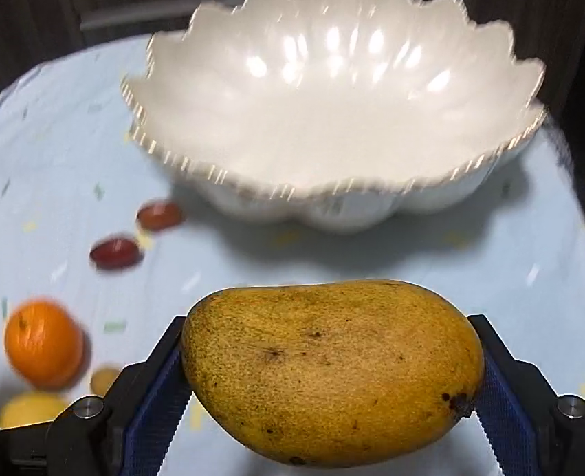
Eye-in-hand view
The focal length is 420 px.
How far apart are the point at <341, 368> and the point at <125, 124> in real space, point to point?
~32.2 cm.
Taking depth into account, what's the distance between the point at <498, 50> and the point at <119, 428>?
~33.0 cm.
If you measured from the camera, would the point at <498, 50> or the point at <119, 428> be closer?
The point at <119, 428>.
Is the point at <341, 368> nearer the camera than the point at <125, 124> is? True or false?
True.
